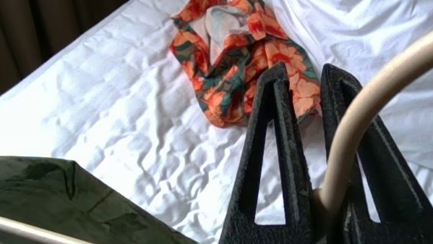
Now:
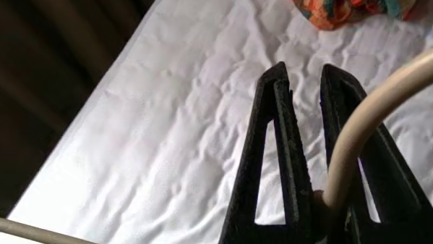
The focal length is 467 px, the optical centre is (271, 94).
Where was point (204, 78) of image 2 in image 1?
[91, 137]
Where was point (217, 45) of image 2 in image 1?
[114, 110]
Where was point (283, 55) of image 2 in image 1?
[173, 136]
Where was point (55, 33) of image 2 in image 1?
out of view
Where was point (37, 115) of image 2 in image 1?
out of view
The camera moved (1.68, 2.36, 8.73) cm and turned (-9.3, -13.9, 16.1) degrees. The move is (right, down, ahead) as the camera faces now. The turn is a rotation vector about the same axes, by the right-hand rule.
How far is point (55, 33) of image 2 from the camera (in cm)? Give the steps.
In image 1: out of view, so can't triangulate
Depth by eye ≈ 172.5 cm
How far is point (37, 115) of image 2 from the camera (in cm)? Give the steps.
In image 1: out of view, so can't triangulate
Depth by eye ≈ 173.5 cm
